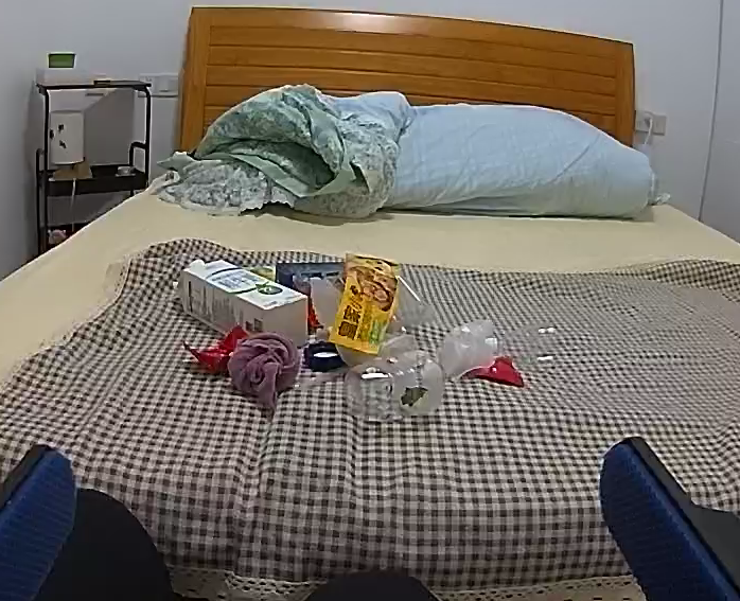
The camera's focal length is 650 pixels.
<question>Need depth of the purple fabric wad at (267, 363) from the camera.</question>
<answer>0.69 m</answer>
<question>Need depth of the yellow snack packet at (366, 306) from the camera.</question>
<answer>0.79 m</answer>
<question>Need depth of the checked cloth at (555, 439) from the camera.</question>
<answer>0.66 m</answer>
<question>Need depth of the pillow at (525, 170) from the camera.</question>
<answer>1.74 m</answer>
